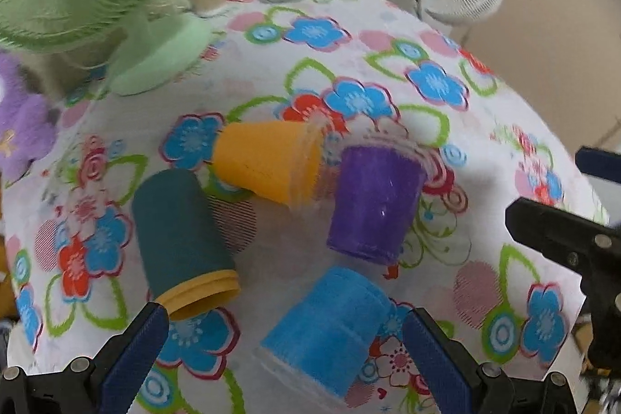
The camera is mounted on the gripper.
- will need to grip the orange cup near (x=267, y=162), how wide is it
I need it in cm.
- I'd say 5.8 cm.
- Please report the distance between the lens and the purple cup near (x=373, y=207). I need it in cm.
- About 17.3 cm from the camera.
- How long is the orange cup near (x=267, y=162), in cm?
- Maybe 9.1 cm.
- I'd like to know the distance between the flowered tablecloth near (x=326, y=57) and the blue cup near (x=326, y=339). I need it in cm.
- The distance is about 30.5 cm.
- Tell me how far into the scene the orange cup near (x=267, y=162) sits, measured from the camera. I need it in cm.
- 18.6 cm or so.
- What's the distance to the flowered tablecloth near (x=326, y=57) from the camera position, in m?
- That's 0.294 m.
